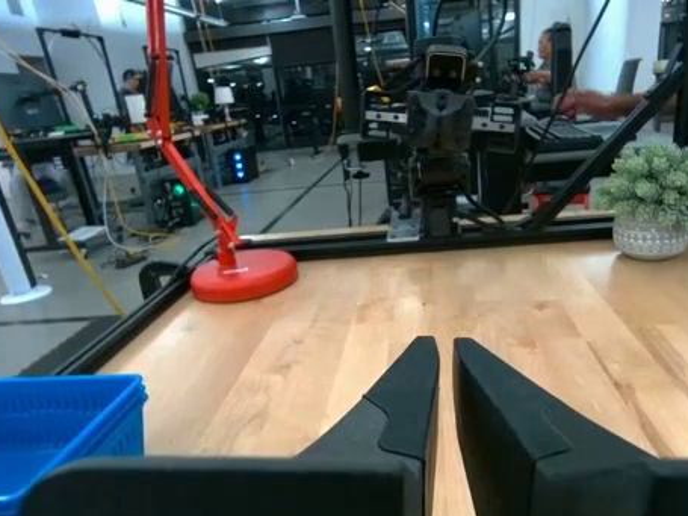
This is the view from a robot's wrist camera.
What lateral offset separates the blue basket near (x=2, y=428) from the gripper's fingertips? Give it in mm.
Relative to the jaws, the side-to-side position of the blue basket near (x=2, y=428) is 297 millimeters left.

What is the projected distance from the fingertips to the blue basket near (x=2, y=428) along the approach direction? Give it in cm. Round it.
The approach-axis offset between the TCP and the blue basket near (x=2, y=428) is 19 centimeters.

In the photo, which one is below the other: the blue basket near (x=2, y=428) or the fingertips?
The blue basket near (x=2, y=428) appears below the fingertips in the photo.

